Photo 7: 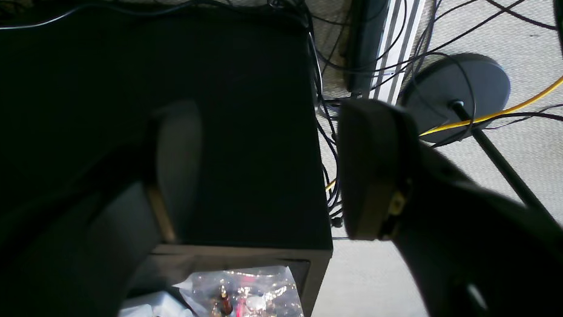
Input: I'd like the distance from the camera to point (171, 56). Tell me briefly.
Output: About 457 millimeters from the camera.
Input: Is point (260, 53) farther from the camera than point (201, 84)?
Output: yes
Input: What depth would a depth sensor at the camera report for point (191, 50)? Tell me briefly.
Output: Estimated at 474 millimeters.
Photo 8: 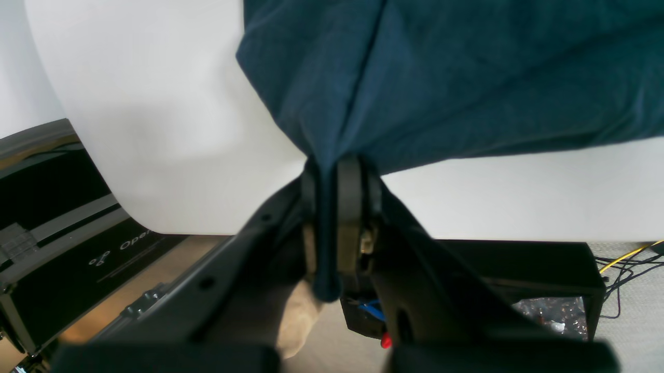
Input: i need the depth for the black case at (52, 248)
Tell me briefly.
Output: Estimated at 861 millimeters.
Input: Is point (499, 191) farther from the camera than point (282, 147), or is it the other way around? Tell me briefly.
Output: The more distant is point (282, 147).
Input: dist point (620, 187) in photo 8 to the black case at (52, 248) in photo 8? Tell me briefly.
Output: Close to 1266 millimeters.
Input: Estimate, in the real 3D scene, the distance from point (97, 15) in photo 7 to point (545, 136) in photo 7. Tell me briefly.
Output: The distance is about 1060 millimeters.
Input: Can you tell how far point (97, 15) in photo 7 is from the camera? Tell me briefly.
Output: About 535 millimeters from the camera.
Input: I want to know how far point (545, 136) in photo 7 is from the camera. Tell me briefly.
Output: 851 millimeters from the camera.
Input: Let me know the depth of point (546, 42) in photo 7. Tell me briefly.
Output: Estimated at 666 millimeters.
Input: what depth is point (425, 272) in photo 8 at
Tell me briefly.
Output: I'd estimate 65 millimeters.
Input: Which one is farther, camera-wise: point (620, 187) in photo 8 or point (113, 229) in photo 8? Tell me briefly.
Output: I think point (113, 229) in photo 8.
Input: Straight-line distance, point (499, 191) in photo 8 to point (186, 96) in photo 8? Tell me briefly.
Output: I'd say 211 millimeters.
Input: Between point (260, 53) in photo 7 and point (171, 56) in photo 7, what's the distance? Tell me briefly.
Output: They're about 127 millimeters apart.
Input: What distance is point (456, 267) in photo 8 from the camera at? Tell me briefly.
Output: About 67 millimeters.
